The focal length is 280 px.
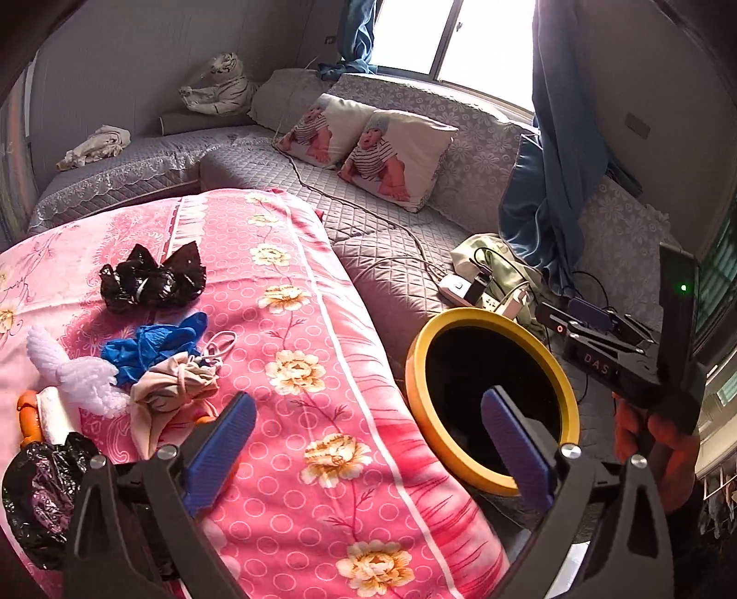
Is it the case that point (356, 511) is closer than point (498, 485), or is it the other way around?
point (356, 511)

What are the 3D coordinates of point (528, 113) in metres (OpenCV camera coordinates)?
(0.839, -1.050, 1.026)

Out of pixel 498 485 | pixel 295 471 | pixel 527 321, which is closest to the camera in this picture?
pixel 295 471

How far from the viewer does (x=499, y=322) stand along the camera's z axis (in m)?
0.408

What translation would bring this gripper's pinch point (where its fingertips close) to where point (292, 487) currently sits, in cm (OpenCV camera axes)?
(-5.2, 8.6, 3.4)

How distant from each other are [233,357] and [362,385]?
0.118 metres

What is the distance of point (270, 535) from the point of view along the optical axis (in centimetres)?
13.7

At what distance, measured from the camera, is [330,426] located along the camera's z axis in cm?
20.7

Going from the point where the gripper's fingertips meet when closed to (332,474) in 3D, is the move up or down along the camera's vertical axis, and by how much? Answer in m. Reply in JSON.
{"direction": "down", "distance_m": 0.079}

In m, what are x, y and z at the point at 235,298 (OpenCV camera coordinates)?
(-0.136, -0.016, 0.269)

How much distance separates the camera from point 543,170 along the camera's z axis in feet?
2.261

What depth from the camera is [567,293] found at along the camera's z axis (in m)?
0.603

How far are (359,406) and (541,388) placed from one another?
1.043 feet

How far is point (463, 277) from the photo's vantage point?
65.4cm

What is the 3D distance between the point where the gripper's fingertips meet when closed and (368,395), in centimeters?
11.4

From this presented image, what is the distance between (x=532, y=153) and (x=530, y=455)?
0.989 metres

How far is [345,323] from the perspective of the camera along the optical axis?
12.06 inches

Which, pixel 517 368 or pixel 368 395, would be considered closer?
pixel 368 395

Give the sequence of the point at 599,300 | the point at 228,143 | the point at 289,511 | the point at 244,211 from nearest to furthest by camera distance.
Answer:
1. the point at 289,511
2. the point at 244,211
3. the point at 599,300
4. the point at 228,143

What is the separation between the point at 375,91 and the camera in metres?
1.080

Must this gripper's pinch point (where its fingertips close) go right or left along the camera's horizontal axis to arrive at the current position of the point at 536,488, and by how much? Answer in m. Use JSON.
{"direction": "right", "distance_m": 0.051}

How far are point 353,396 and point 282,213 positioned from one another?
32.5 centimetres

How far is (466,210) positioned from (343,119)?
0.667 meters

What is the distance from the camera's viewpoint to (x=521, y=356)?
0.404m

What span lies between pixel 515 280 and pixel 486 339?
27.6cm

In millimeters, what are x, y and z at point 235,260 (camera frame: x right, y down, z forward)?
(-160, -64, 311)

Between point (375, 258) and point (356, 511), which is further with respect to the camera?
point (375, 258)
